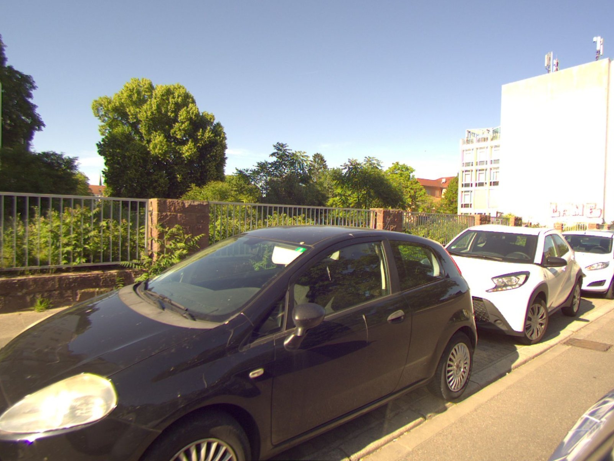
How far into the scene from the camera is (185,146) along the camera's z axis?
155ft

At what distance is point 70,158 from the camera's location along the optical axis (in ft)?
75.3

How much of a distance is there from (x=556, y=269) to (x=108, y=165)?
50514 mm

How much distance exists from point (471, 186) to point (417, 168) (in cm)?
1117

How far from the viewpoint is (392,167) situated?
7606 cm

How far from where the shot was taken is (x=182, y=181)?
48970 mm

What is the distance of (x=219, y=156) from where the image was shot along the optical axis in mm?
51789

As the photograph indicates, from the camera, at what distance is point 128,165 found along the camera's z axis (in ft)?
150

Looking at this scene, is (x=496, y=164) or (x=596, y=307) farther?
(x=496, y=164)

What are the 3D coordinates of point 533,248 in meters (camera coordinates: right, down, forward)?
(3.40, 0.26, 5.90)

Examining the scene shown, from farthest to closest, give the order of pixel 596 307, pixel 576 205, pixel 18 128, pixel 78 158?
pixel 576 205
pixel 18 128
pixel 78 158
pixel 596 307

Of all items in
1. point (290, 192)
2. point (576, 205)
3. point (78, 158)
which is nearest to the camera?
point (290, 192)

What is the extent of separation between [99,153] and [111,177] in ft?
12.9

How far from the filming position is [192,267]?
3.10 m

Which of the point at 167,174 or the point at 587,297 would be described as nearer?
the point at 587,297

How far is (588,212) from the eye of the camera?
50.0m

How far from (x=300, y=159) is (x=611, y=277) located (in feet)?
66.3

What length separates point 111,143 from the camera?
4642 centimetres

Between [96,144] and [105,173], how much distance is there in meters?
3.91

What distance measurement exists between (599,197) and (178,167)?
2086 inches

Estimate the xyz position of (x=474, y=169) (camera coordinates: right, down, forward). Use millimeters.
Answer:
(29658, -10383, 69064)

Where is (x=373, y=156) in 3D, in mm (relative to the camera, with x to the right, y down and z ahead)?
(4316, -4679, 25232)

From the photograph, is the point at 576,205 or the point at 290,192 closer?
the point at 290,192
